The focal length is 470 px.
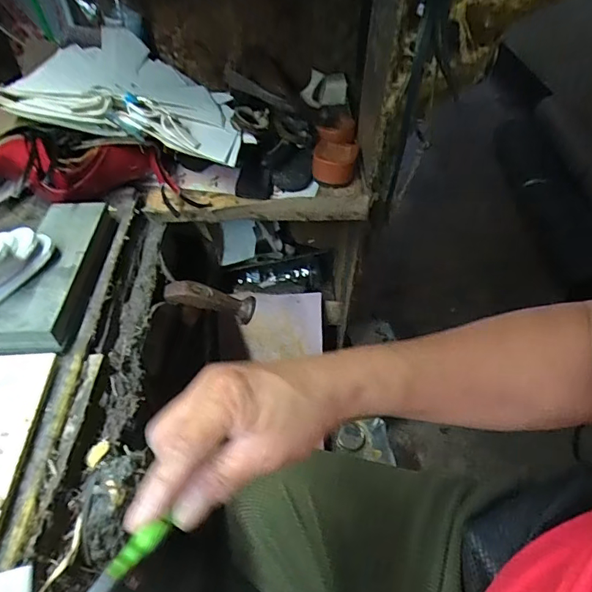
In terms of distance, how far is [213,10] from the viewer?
70.2 centimetres

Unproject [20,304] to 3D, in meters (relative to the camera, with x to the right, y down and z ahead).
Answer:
(-0.241, 0.008, 0.413)

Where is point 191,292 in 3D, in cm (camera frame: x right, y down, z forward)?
(-12.2, -0.5, 55.1)

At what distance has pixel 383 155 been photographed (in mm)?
581

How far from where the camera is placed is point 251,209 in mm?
589

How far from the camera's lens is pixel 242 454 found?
278 millimetres

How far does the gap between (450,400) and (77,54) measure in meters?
0.641

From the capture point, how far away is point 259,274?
0.819 metres

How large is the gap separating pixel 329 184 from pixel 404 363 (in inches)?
14.05

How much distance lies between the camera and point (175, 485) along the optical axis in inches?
10.32

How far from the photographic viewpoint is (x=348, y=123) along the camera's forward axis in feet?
2.235

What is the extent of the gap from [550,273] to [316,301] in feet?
3.335

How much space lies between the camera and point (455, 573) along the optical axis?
0.399 meters

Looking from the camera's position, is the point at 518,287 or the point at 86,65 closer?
the point at 86,65

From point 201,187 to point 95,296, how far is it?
222mm

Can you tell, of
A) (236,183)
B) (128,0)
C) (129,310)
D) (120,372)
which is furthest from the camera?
(128,0)

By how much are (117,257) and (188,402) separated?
26.7 cm

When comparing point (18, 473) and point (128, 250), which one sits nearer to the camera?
point (18, 473)

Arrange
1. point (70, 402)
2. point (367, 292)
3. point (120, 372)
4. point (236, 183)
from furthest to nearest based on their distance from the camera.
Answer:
point (367, 292) > point (236, 183) > point (120, 372) > point (70, 402)

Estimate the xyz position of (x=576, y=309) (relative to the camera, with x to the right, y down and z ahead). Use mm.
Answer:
(218, 11, 371)

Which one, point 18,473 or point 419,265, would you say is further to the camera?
point 419,265

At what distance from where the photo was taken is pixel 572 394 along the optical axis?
0.352m

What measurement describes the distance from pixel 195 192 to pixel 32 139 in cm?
18.7
